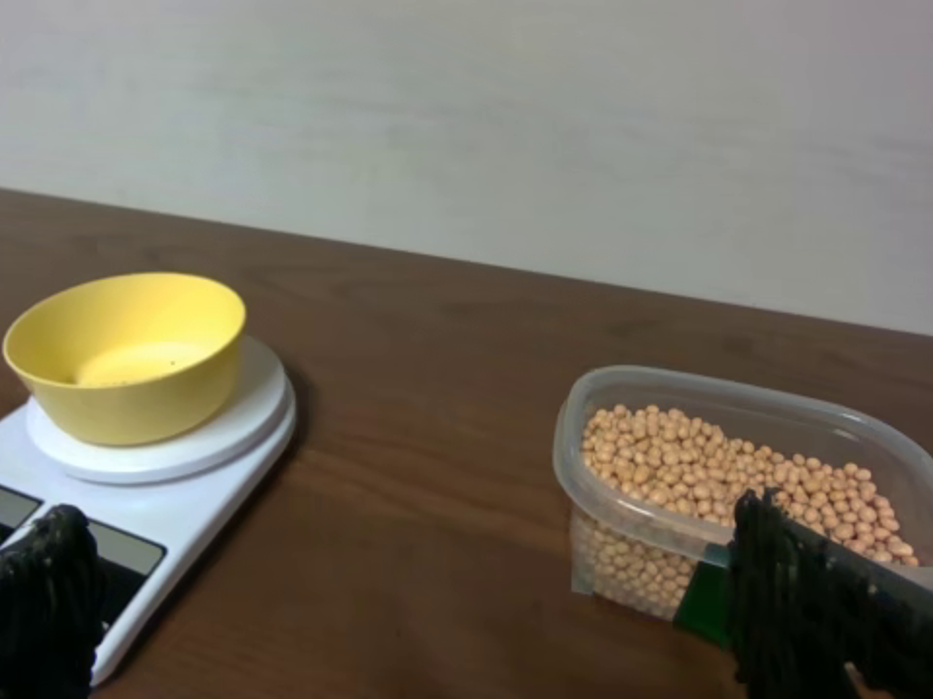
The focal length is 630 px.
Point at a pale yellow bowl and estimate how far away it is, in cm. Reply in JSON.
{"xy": [121, 350], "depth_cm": 37.0}
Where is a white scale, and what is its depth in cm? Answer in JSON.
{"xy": [160, 494], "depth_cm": 30.7}
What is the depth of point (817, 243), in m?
0.514
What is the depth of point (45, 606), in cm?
8.2
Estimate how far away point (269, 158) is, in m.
0.636
